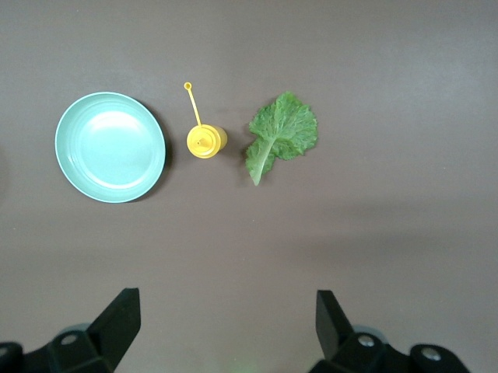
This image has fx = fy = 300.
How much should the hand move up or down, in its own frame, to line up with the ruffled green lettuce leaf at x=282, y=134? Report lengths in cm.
11.1 cm up

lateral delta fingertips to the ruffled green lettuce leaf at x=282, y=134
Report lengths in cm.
7.0 cm to the right

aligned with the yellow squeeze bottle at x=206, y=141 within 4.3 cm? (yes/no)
No

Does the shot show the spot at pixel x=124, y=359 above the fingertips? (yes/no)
No

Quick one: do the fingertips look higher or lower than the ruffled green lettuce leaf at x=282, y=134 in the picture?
Lower

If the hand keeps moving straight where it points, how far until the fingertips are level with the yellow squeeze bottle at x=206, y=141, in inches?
10.3 in

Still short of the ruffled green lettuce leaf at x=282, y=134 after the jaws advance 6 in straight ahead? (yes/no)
Yes

